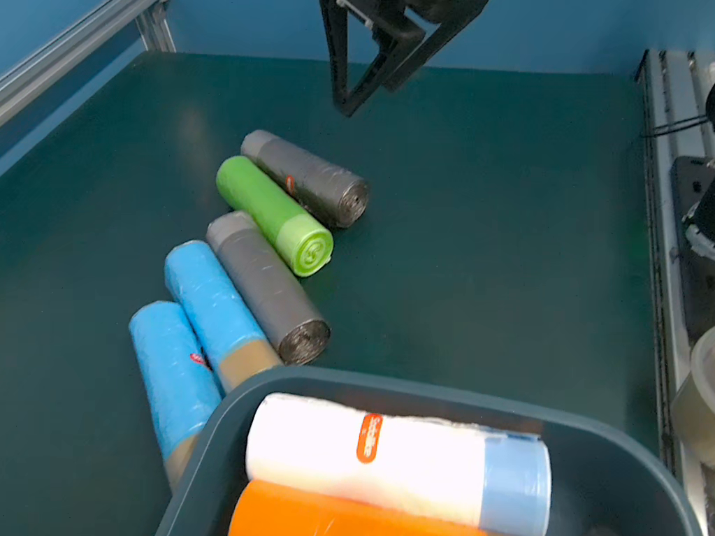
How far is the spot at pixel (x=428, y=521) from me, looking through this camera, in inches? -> About 8.5 inches.
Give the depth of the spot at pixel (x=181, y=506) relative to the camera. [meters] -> Roughly 0.228 meters.
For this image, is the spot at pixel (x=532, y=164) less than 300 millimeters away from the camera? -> nope
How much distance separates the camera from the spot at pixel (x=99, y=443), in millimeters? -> About 323 millimeters.
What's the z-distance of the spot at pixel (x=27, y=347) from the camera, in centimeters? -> Depth: 37.8 centimeters.
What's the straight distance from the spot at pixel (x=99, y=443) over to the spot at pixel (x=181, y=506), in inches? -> About 5.4 inches.
